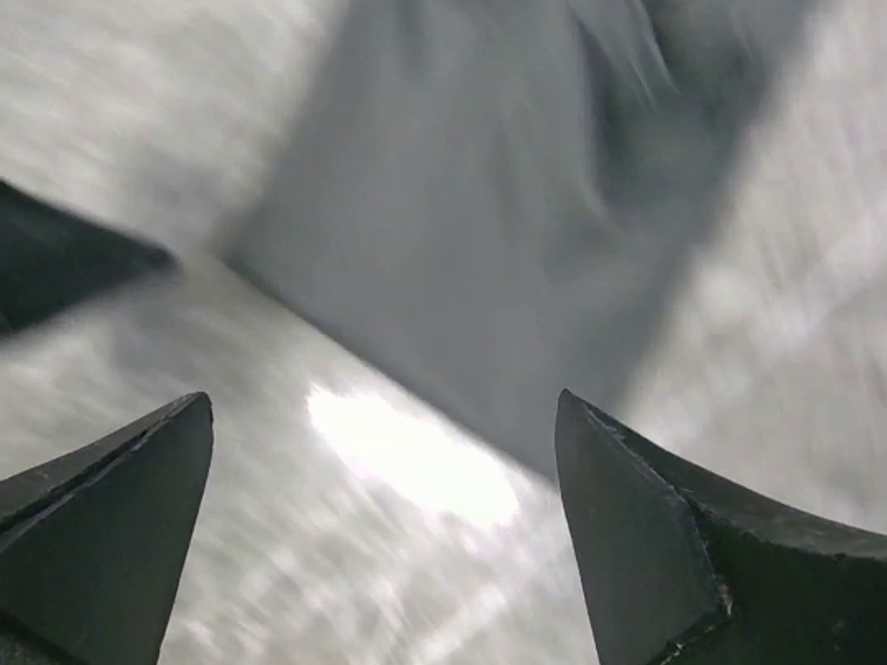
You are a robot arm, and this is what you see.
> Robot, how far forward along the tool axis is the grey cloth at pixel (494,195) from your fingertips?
0.159 m
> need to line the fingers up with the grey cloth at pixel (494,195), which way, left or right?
right
